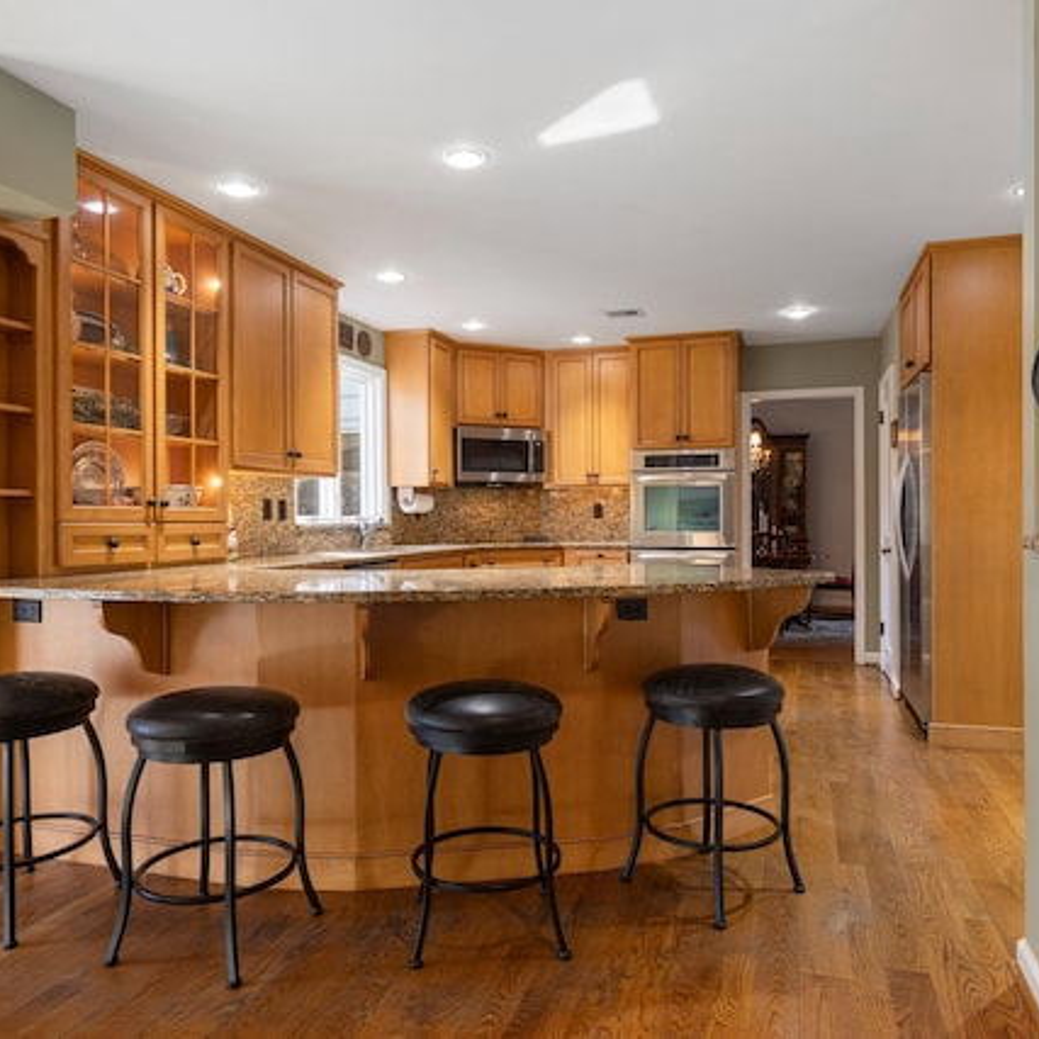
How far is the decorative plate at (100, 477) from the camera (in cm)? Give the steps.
Endpoints: (97, 440), (97, 506)
True span: about 24.3 cm
Span in pixels = 506 - 440 = 66 px
Focal length: about 840 px
Distance = focal length * true span / span in pixels = 840 * 24.3 / 66 = 309.3 cm
